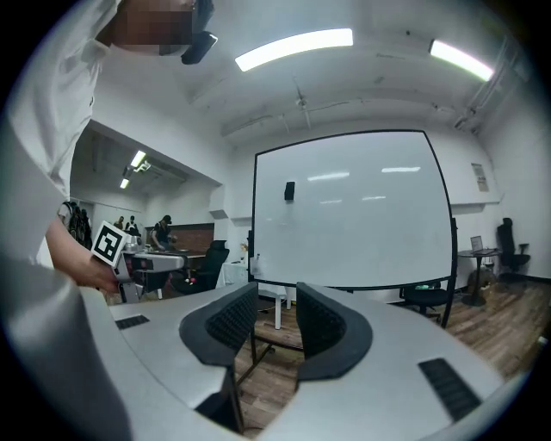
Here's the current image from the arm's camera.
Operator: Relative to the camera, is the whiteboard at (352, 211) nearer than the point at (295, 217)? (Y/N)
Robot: Y
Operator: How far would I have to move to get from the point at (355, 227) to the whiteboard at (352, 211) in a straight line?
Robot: approximately 87 mm
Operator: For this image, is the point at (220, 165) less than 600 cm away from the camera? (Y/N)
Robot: Y
